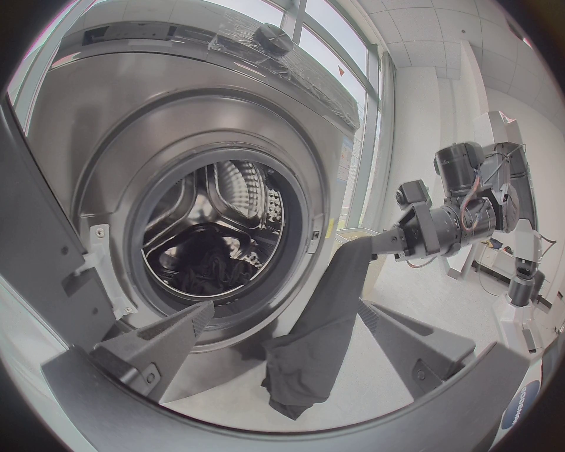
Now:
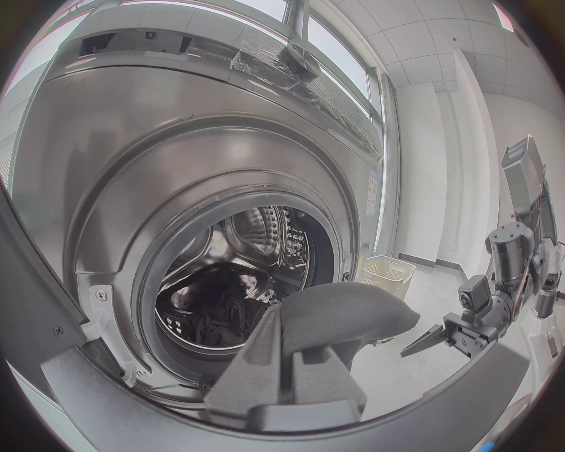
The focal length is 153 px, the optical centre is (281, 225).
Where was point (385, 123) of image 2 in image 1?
[381, 101]
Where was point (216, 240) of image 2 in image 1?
[201, 202]
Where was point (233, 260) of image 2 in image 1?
[217, 222]
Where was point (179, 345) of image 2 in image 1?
[165, 290]
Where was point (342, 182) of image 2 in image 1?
[311, 146]
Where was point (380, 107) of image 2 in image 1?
[377, 84]
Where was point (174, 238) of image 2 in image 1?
[160, 182]
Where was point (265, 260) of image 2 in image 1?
[248, 224]
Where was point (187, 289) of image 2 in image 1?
[175, 249]
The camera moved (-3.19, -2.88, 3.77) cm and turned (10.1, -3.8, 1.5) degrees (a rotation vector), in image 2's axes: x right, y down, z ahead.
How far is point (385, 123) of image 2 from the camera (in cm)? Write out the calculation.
Match in image 1: (381, 101)
Lens distortion: too large to triangulate
Estimated depth ≈ 160.9 cm
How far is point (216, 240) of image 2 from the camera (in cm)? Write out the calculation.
Match in image 1: (201, 202)
Lens distortion: too large to triangulate
Estimated depth ≈ 40.8 cm
